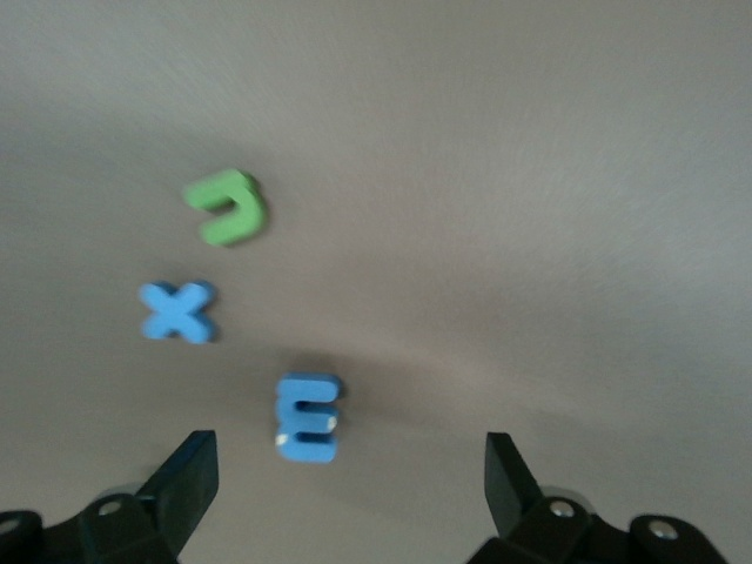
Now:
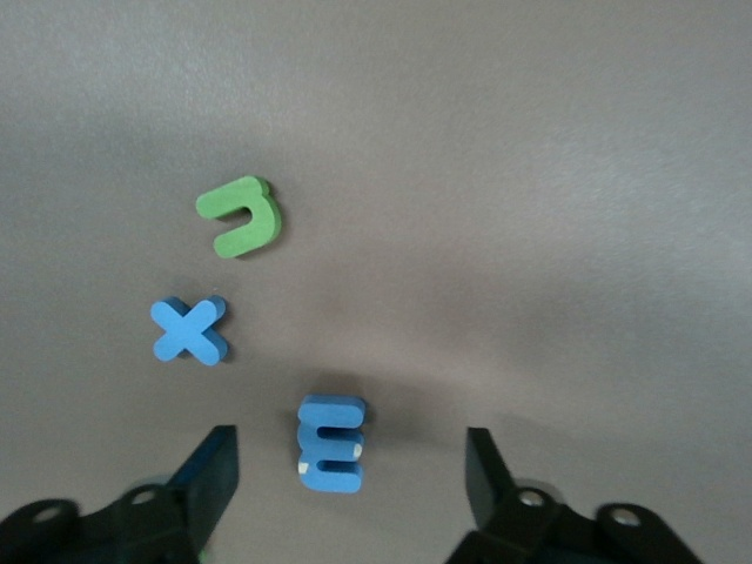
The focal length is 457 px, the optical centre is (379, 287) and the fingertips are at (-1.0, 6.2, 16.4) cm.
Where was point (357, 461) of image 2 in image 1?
[331, 433]
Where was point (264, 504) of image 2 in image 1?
[243, 474]
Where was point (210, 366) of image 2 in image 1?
[197, 345]
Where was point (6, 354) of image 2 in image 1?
[0, 333]
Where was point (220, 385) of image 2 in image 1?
[206, 363]
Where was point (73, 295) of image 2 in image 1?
[65, 278]
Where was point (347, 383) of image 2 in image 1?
[322, 361]
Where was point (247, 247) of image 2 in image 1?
[231, 236]
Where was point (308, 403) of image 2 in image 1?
[286, 379]
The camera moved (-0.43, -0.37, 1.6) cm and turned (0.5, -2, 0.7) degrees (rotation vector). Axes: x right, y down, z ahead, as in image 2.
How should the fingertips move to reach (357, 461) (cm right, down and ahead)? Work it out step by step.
Match in image 1: (331, 433)
Lens distortion: small
Corrected for the turn = (331, 433) rotated by (-0.5, 2, -0.7) degrees = (349, 437)
Parallax in y = 437 − 461 = -24 px
Pixels from centre = 437 − 287 = 150 px
Depth = (focal length × move down − pixels from centre × move ahead) / parallax = (457 × (-0.37) − 150 × 1.6) / (-24) = (-169.09 − 240) / (-24) = -409.09 / (-24) = 17.0 cm
Right of the camera = (x − centre x) × depth / focal length = (357 − 379) × 17.0 / 457 = -0.8 cm
Down from the camera = (y − centre y) × depth / focal length = (461 − 287) × 17.0 / 457 = 6.5 cm
From the fingertips = (right, down, depth) − fingertips = (-0.8, 6.5, 17.0) − (-1.0, 6.2, 16.4) = (0.2, 0.3, 0.6) cm
Is that point where the fingertips would close? maybe
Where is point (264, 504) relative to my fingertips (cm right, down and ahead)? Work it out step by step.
Match in image 1: (243, 474)
Lens distortion: small
Corrected for the turn = (243, 474) rotated by (-0.5, 2, -0.7) degrees = (262, 478)
Parallax in y = 478 − 504 = -26 px
Pixels from centre = 478 − 287 = 191 px
Depth = (focal length × move down − pixels from centre × move ahead) / parallax = (457 × (-0.37) − 191 × 1.6) / (-26) = (-169.09 − 305.6) / (-26) = -474.69 / (-26) = 18.3 cm
Right of the camera = (x − centre x) × depth / focal length = (264 − 379) × 18.3 / 457 = -4.6 cm
Down from the camera = (y − centre y) × depth / focal length = (504 − 287) × 18.3 / 457 = 8.7 cm
From the fingertips = (right, down, depth) − fingertips = (-4.6, 8.7, 18.3) − (-1.0, 6.2, 16.4) = (-3.6, 2.5, 1.9) cm
Is that point where the fingertips would close? no
